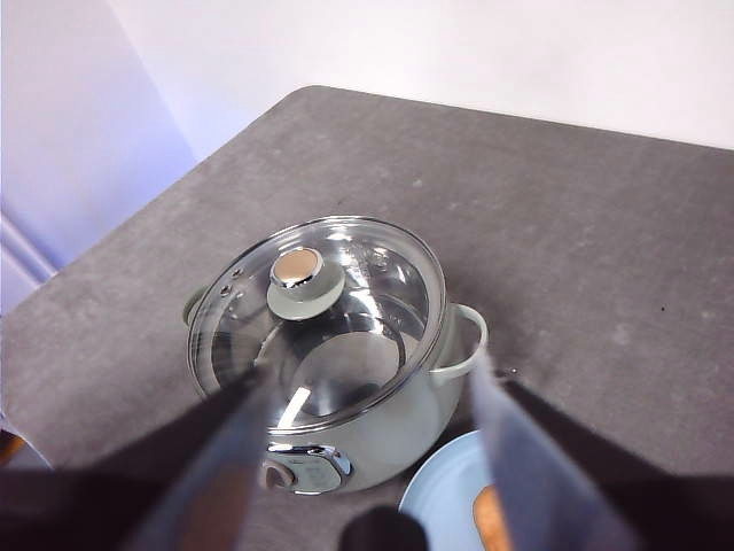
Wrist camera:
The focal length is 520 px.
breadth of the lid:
0.234 meters
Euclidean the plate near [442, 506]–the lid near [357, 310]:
0.215 meters
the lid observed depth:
0.569 meters
